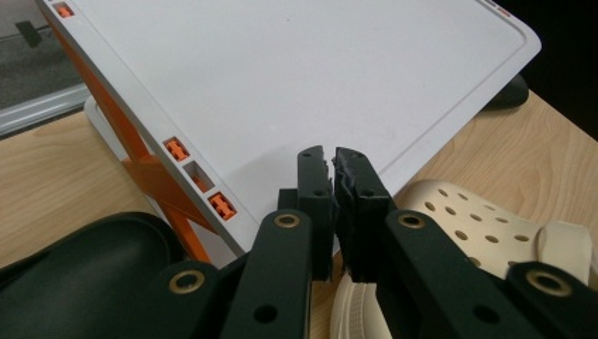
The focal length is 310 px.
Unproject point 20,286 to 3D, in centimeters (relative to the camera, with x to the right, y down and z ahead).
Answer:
(-17.9, 7.5, 19.6)

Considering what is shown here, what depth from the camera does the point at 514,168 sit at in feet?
1.263

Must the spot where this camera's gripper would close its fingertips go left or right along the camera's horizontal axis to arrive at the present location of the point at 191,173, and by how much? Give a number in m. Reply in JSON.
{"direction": "left", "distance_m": 0.048}

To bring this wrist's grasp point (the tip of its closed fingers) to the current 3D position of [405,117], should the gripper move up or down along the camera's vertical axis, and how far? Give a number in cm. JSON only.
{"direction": "up", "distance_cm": 2.6}

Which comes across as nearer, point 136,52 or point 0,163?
point 136,52

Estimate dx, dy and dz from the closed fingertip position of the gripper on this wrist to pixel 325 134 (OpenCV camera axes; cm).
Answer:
(0.1, -1.7, 1.7)

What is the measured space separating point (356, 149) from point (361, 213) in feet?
0.184

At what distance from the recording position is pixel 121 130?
15.9cm

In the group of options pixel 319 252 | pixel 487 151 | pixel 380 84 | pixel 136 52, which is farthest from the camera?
pixel 487 151

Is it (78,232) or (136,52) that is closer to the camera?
(136,52)

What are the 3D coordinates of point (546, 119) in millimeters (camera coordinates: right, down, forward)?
(370, -75, 454)

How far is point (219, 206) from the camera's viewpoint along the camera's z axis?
0.099 m

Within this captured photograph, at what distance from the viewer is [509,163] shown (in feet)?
1.277

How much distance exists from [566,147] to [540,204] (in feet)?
0.428

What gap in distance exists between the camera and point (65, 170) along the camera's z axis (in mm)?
266

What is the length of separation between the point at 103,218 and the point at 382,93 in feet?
0.718

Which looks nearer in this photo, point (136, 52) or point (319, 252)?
point (319, 252)

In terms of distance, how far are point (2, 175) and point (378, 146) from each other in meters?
0.306

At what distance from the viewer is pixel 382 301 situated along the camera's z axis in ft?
0.253

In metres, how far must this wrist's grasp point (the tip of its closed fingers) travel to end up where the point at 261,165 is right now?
0.024

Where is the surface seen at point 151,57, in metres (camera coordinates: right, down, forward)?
(-0.061, -0.047, 0.126)

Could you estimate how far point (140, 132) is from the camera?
0.369 feet

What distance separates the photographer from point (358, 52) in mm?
161

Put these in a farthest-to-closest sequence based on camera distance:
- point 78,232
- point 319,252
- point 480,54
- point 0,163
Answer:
point 0,163, point 78,232, point 480,54, point 319,252

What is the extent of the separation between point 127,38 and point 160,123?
0.160ft

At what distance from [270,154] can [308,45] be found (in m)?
0.069

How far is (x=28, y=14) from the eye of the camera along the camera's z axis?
1219mm
